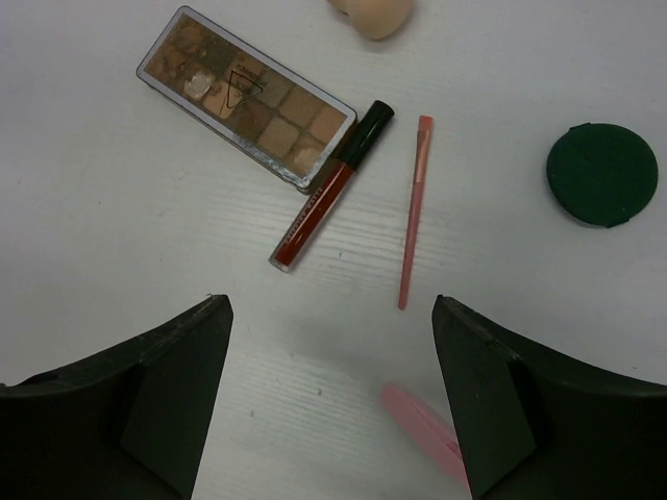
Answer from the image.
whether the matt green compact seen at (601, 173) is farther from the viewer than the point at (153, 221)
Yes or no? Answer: No.
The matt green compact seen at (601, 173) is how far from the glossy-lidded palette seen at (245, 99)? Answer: ~7.5 in.
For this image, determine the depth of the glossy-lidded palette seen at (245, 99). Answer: ~9.1 in.
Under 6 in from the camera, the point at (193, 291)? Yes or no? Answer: No.
